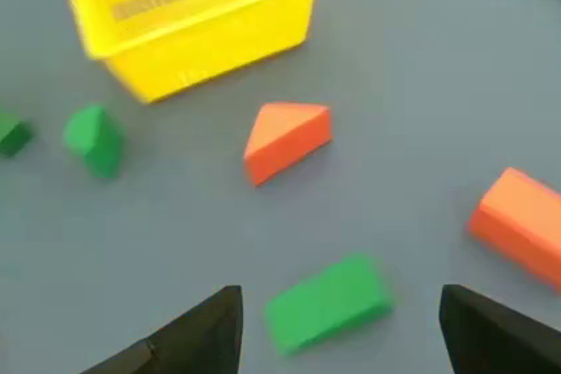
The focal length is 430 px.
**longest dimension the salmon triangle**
That's around 0.057 m.

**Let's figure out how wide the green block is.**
0.031 m, roughly.

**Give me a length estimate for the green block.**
Roughly 0.064 m at its longest.

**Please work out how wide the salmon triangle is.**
Probably around 0.039 m.

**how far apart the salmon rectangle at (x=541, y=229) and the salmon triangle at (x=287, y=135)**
0.141 m or so.

